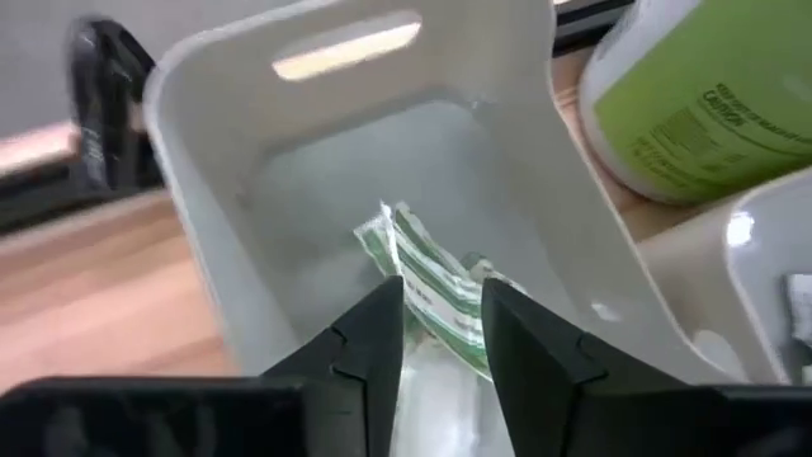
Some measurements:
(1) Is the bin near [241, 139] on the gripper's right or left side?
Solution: Left.
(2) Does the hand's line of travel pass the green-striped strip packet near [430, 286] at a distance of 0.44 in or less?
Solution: No.
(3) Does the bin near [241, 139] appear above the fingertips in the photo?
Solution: Yes.
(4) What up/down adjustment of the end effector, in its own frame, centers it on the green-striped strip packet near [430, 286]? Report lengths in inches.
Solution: Down: 0.9 in.
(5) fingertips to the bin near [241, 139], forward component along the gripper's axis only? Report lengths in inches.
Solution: Around 2.7 in.
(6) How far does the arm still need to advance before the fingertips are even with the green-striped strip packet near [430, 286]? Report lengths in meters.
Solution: Around 0.056 m.
